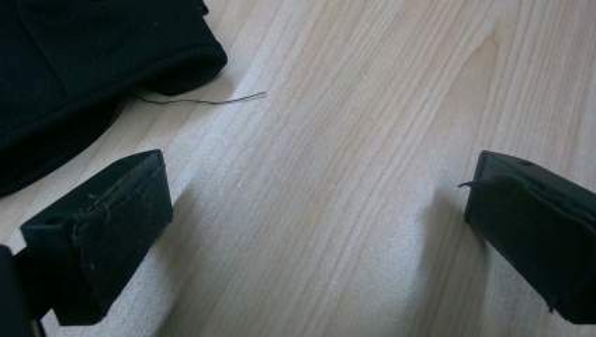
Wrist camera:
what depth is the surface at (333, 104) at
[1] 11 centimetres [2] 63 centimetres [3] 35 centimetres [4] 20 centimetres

1

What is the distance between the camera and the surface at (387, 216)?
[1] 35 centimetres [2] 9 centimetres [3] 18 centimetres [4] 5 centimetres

2

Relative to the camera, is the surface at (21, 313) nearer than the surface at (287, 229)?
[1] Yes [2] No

1

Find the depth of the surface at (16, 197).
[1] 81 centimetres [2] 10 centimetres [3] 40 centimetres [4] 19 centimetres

2

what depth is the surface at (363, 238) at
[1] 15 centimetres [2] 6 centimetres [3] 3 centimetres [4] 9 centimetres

4

